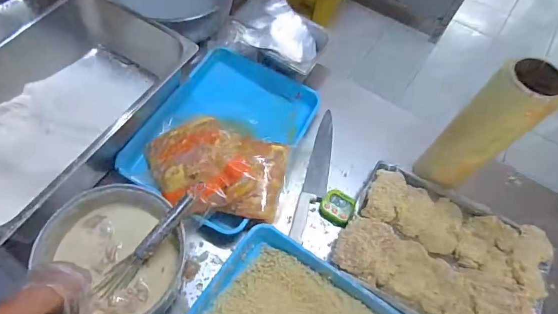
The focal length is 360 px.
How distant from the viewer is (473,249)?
71.9 cm

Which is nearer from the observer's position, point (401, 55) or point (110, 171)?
point (110, 171)

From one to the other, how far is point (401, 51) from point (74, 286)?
7.151 feet

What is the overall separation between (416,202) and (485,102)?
0.225 meters

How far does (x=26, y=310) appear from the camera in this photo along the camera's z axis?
409 millimetres

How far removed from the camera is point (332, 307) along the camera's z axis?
0.656m

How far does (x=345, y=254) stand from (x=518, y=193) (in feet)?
1.404

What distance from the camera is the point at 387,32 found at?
2283mm

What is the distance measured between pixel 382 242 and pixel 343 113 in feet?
5.257

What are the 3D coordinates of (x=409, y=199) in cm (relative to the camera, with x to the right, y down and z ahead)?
(26.1, 8.7, 75.7)

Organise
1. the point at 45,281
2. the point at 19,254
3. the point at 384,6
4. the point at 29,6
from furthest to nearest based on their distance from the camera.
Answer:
the point at 384,6
the point at 29,6
the point at 19,254
the point at 45,281

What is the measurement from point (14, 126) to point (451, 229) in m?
0.923

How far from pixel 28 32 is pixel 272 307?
30.07 inches

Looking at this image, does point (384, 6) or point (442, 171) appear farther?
point (384, 6)

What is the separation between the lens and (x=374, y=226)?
0.704m

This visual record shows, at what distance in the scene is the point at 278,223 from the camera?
74.0 centimetres

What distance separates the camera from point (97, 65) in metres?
0.847

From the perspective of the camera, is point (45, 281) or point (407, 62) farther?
point (407, 62)

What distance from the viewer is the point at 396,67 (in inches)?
90.98

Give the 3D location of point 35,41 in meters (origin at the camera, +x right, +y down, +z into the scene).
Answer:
(-0.543, -0.258, 0.770)

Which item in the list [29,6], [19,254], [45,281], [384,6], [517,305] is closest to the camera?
[45,281]

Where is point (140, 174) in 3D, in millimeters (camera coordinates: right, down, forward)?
(-296, 38, 750)

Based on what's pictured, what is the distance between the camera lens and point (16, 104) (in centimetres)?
74.8
